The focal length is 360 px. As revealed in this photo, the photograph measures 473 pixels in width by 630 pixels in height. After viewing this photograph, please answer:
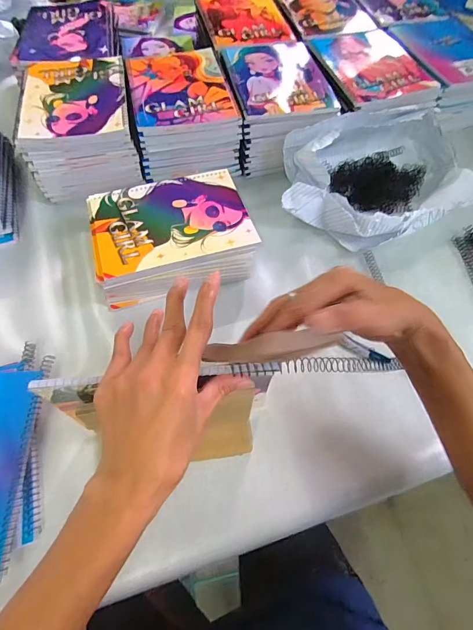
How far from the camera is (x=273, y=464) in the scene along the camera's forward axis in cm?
39.4

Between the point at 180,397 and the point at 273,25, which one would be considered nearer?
the point at 180,397

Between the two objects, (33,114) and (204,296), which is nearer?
(204,296)

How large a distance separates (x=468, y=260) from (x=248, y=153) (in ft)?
1.26

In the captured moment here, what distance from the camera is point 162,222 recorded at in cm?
47.3

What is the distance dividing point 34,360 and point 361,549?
114.0cm

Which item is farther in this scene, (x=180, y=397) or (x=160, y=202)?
(x=160, y=202)

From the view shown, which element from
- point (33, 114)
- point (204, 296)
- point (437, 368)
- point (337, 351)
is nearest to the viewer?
point (204, 296)

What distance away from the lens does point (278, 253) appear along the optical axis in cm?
55.3

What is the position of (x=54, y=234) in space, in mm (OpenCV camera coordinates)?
(-283, -125, 560)

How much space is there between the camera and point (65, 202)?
59.1cm

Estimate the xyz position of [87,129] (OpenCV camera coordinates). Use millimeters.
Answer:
(-211, -263, 513)

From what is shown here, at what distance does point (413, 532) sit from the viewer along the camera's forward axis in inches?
43.33

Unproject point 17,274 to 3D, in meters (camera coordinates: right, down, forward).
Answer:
(-0.317, -0.059, 0.522)

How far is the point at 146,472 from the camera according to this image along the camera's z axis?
0.23m

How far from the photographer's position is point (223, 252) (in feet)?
1.49

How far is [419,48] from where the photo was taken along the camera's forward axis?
0.65m

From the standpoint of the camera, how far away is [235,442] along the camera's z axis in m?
0.40

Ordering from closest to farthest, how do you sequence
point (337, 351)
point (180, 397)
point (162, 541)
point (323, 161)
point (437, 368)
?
point (180, 397) < point (437, 368) < point (162, 541) < point (337, 351) < point (323, 161)

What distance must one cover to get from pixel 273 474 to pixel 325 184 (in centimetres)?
41.7

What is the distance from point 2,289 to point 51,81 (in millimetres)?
339

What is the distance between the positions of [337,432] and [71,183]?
1.718 feet

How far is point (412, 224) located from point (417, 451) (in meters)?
0.32
